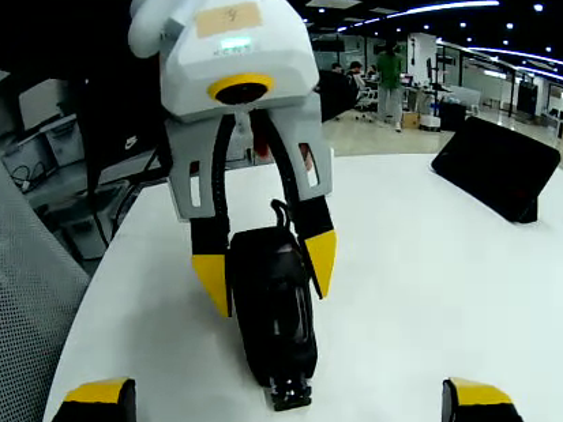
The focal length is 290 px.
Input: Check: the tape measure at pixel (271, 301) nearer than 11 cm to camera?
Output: nope
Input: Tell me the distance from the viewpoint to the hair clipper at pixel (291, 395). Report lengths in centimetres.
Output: Roughly 14 cm from the viewpoint.
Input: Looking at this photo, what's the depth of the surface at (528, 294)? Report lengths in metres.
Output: It's about 0.20 m away.
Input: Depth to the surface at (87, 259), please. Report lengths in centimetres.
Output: Roughly 130 cm from the viewpoint.
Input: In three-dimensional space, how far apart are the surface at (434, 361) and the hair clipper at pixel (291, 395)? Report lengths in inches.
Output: It comes to 4 in.
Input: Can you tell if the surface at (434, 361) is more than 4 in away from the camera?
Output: yep
